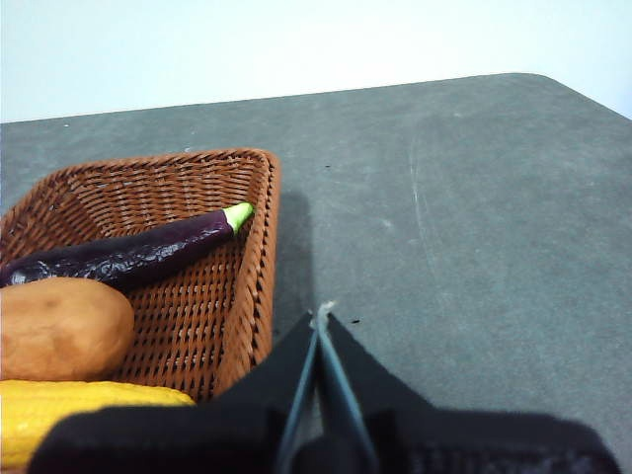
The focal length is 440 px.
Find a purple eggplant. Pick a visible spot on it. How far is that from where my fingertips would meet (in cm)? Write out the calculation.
Where the fingertips would meet: pixel (323, 321), depth ≈ 13.4 cm
Purple eggplant: pixel (128, 262), depth ≈ 29.4 cm
Forward = object depth − fingertip depth = 29.4 − 13.4 = 16.0 cm
Right of the fingertips ≈ -12.8 cm
Down from the fingertips ≈ -0.8 cm
Straight-line distance = √(forward² + right² + down²) = √(16.0² + (-12.8)² + (-0.8)²) = 20.5 cm
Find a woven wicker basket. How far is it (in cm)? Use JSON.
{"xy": [204, 318], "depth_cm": 29.2}
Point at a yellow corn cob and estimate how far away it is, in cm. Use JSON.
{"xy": [34, 405], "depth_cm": 19.4}
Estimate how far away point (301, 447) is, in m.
0.08
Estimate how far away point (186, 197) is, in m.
0.37
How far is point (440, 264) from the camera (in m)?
0.34
